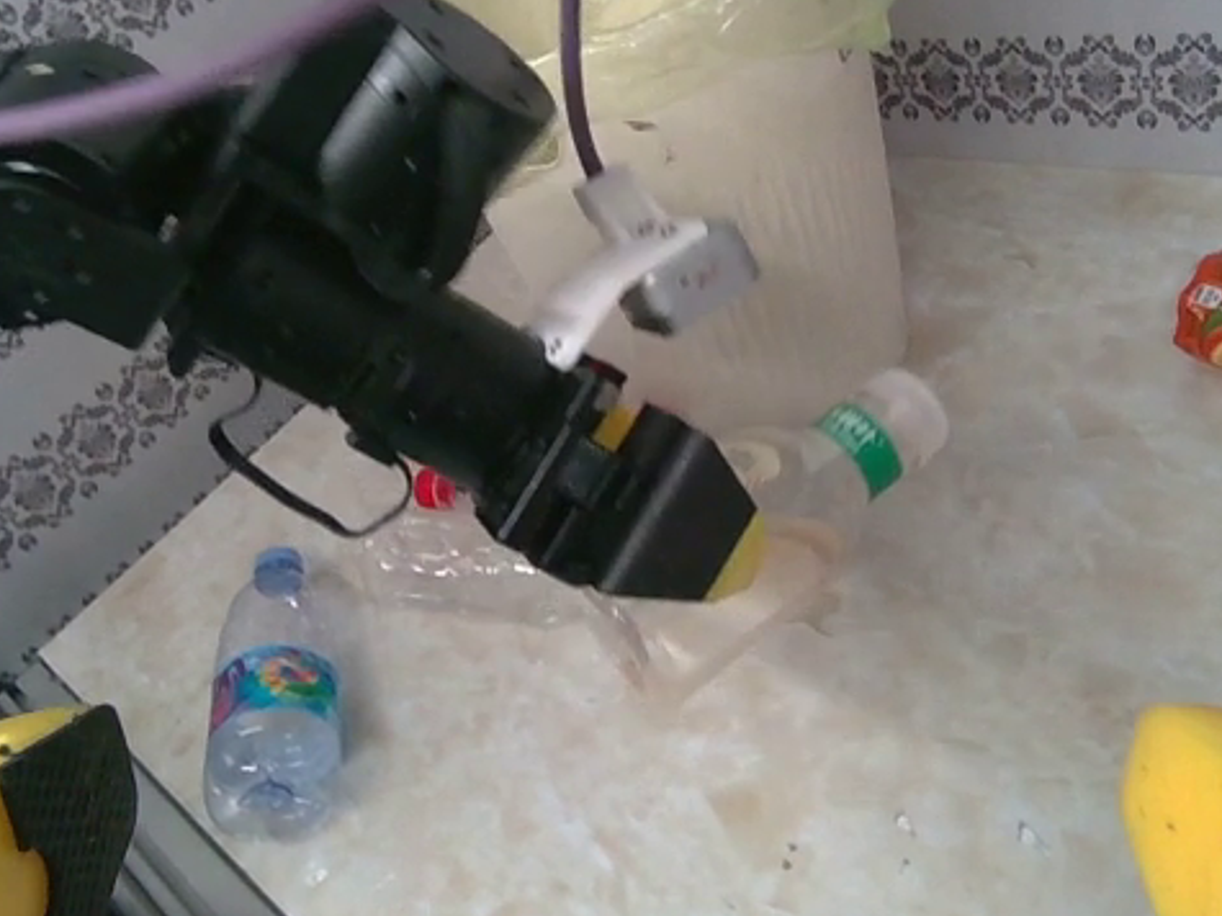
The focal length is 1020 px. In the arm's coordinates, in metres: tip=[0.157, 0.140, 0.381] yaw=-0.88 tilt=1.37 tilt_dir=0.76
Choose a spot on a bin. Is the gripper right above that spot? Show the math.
Bin: pixel (778, 132)
Where the gripper would land: below the picture
Error right in the picture ≈ 0.031 m
Error up in the picture ≈ 0.410 m
Picture right, in the arm's axes = (cos(yaw), sin(yaw)) = (cos(-0.88), sin(-0.88)) = (0.637, -0.771)
Picture up, in the arm's axes = (-sin(yaw), cos(yaw)) = (0.771, 0.637)
Move = error right * picture right + error up * picture up = 0.031 * (0.637, -0.771) + 0.410 * (0.771, 0.637) = (0.336, 0.237) m
Goal = tip + move = (0.157, 0.140) + (0.336, 0.237) = (0.493, 0.377) m
Length of the move = sqrt(0.336^2 + 0.237^2) = 0.411 m
Lined up (within 0.02 m)? 0.411 >= 0.02, so no
